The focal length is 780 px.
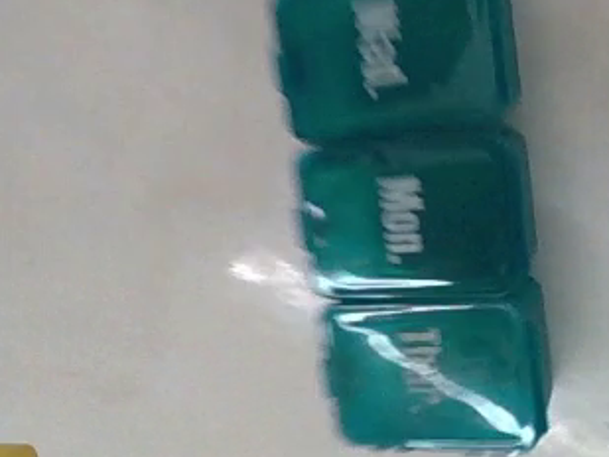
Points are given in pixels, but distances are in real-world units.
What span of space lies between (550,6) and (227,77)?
0.226 ft

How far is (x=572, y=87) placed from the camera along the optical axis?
139mm

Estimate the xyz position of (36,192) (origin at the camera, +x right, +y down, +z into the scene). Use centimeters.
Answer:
(-6.7, -0.9, 19.8)

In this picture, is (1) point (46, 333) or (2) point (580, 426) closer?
(2) point (580, 426)

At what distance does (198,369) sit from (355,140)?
0.080 meters

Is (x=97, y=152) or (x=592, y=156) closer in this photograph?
(x=592, y=156)

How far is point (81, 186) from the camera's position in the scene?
191 mm

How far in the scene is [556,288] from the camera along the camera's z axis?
148mm

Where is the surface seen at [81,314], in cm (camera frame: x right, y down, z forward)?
(-5.7, 2.2, 20.0)

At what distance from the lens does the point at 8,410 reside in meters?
0.220

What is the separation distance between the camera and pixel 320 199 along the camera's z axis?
0.455 ft

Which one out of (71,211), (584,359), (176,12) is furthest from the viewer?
(71,211)

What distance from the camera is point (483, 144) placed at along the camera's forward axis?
0.415 ft

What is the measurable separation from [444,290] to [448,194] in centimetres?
1.7

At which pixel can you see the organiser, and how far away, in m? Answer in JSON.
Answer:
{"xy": [420, 199], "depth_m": 0.131}

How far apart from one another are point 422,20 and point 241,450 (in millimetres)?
114

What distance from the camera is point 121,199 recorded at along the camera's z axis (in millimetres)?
187

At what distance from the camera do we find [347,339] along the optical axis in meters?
0.143
